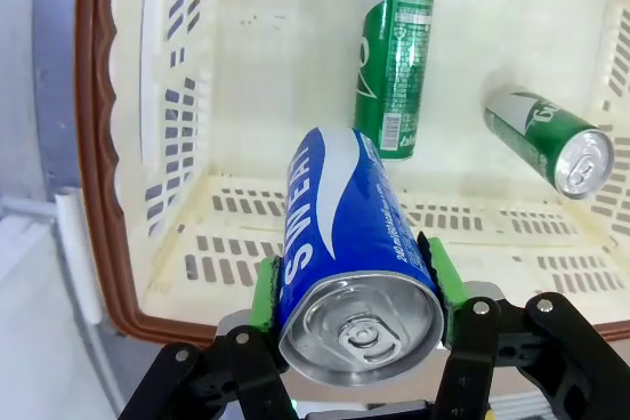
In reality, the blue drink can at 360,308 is 45 mm wide.
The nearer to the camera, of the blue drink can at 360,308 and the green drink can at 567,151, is the blue drink can.
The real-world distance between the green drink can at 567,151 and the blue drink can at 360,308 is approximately 195 mm.
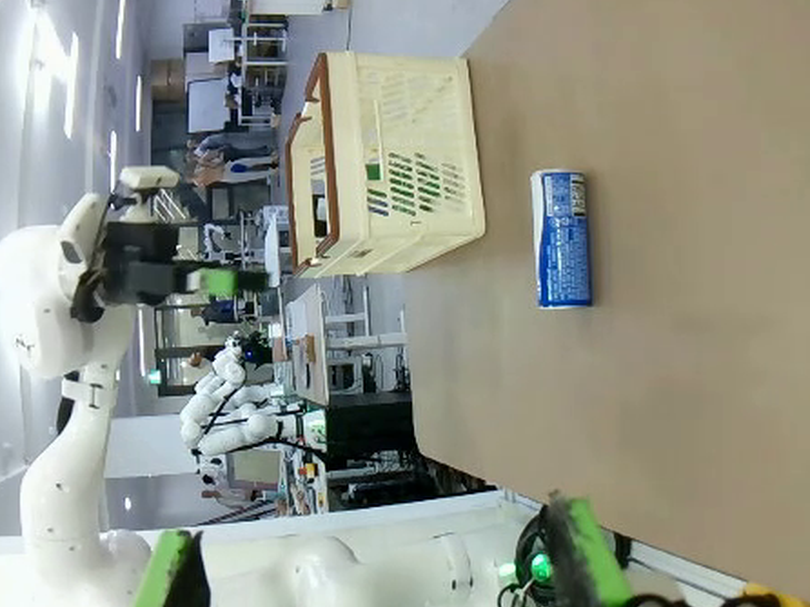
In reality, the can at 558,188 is 51 mm wide.
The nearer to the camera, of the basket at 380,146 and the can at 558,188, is the can.
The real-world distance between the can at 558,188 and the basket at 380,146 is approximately 282 mm.
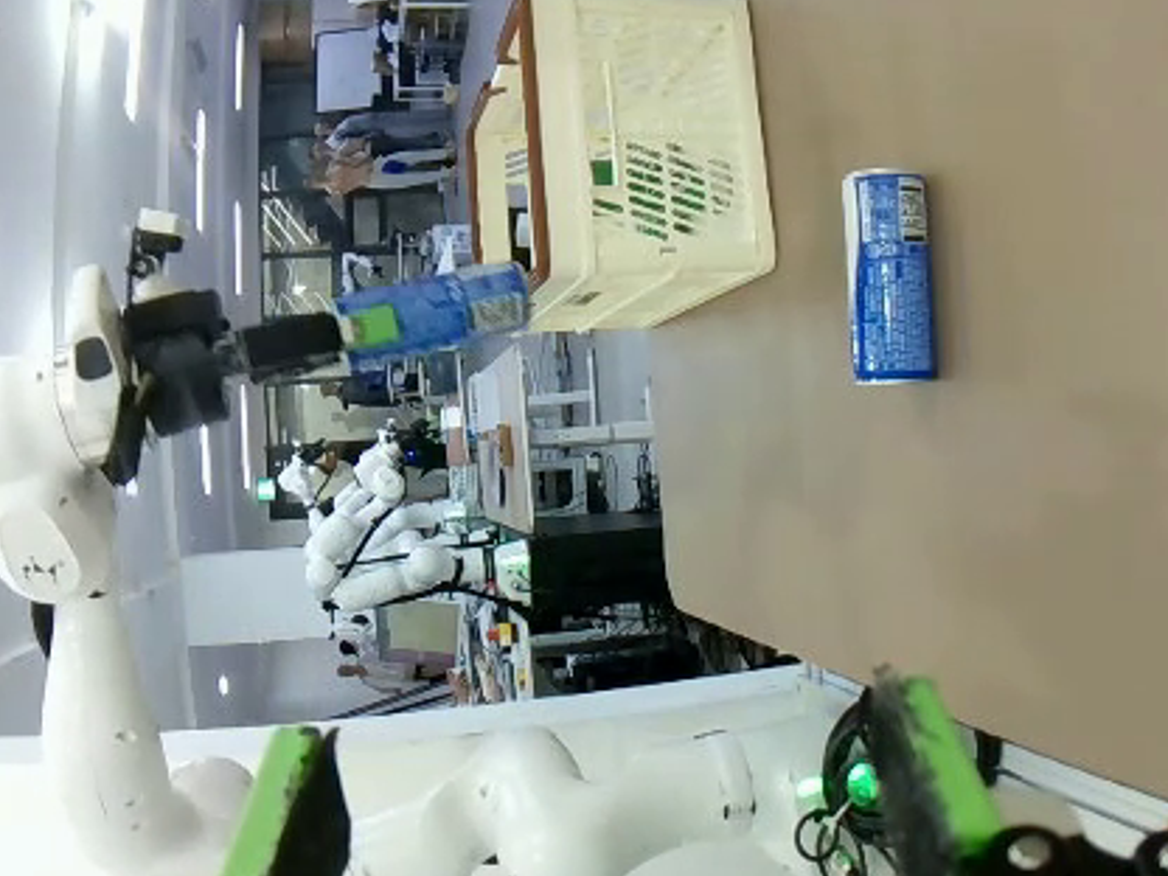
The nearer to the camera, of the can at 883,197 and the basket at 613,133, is the can.
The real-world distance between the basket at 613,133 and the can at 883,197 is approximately 279 mm.
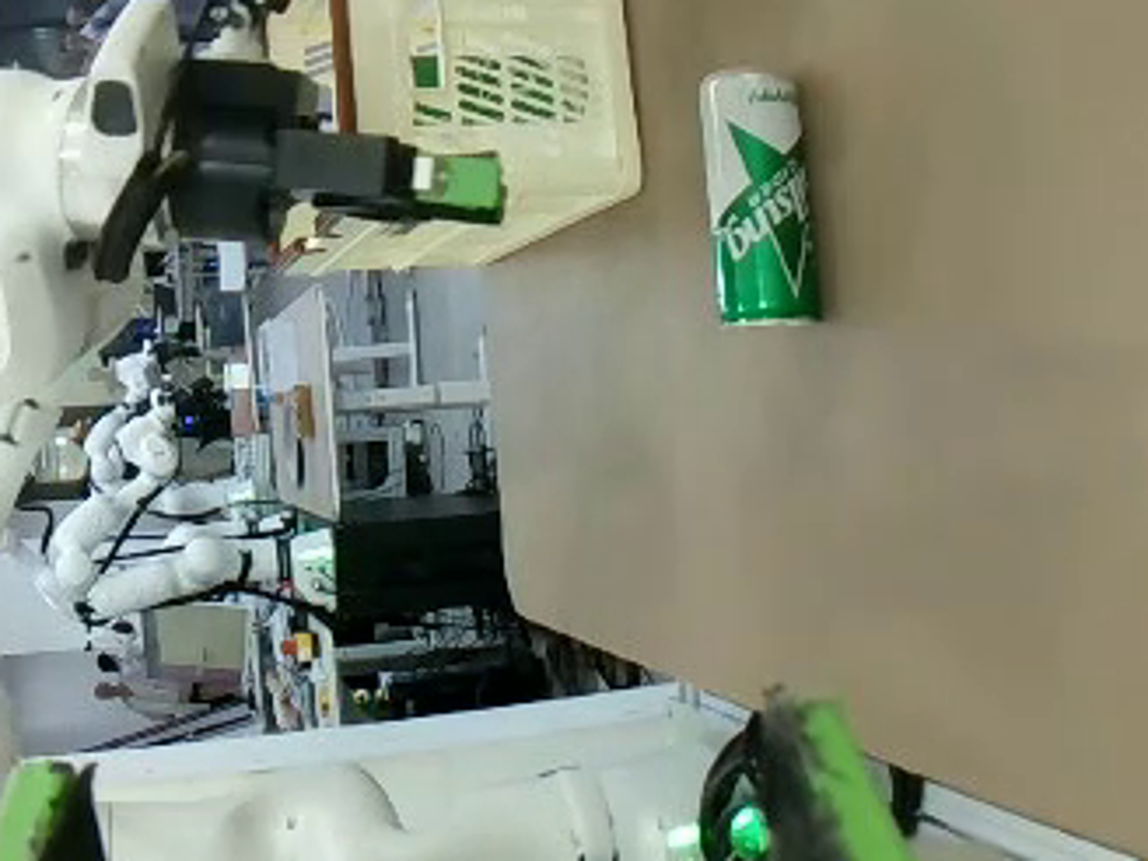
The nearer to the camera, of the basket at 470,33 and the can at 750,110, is the can.
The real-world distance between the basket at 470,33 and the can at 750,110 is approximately 248 mm.
